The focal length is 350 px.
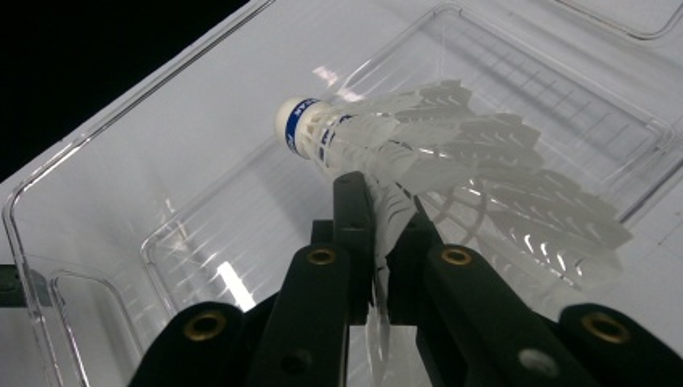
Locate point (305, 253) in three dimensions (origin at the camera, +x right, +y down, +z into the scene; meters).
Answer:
(-0.008, 0.013, 0.076)

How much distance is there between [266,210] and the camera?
0.662 ft

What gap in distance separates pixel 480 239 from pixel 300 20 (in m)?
0.207

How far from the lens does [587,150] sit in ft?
0.575

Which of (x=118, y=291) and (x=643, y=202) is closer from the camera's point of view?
(x=643, y=202)

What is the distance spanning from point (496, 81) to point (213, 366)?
8.18 inches

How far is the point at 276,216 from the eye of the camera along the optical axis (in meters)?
0.198

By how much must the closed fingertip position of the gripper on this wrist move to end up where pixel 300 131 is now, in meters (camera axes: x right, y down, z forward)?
(-0.026, -0.036, 0.041)

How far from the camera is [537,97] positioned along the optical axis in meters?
0.192

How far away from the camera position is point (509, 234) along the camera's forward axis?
0.470 ft

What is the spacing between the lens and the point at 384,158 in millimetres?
114

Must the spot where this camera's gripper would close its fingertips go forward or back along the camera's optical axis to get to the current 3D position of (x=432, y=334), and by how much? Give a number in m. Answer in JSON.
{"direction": "back", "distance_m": 0.040}

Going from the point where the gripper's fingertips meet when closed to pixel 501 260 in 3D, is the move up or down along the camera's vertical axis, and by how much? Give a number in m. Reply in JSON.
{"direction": "down", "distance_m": 0.018}

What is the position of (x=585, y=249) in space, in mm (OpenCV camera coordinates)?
(102, 23, 144)

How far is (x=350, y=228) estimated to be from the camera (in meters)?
0.082

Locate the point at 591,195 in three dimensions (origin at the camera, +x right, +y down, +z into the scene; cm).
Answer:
(11.7, 0.1, 16.1)

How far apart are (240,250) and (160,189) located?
77 millimetres

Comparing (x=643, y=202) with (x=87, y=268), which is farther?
(x=87, y=268)

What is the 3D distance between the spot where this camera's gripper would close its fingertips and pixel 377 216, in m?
0.017

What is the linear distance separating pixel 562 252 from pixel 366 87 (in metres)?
0.141

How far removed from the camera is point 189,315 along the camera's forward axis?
2.37 inches

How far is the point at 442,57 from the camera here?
21.7cm

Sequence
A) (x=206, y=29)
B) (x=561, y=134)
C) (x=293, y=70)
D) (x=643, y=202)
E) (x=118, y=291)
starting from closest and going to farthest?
(x=643, y=202) < (x=561, y=134) < (x=118, y=291) < (x=293, y=70) < (x=206, y=29)

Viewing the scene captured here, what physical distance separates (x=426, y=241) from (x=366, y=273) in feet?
0.053

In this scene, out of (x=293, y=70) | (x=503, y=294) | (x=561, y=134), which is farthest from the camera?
(x=293, y=70)

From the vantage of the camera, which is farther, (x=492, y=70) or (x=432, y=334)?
(x=492, y=70)

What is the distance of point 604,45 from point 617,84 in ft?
0.089
